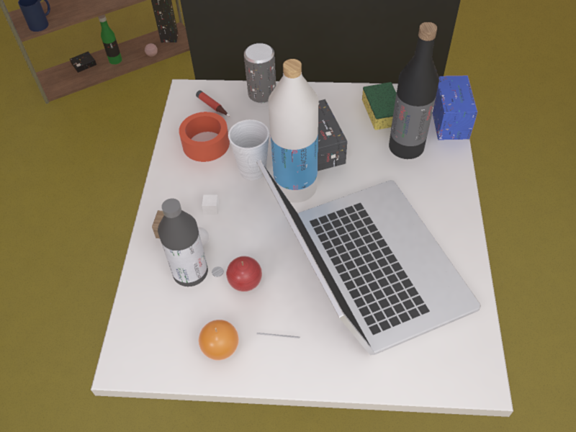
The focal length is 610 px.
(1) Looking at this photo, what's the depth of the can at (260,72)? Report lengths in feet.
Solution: 4.4 ft
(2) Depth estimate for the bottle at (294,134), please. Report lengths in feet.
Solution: 3.5 ft
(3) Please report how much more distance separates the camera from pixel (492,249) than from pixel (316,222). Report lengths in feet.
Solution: 3.1 ft
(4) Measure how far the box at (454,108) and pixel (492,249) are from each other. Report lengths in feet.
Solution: 3.3 ft
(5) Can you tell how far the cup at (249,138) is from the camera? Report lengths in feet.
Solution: 4.1 ft
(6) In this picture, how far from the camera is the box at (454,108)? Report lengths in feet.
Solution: 4.1 ft
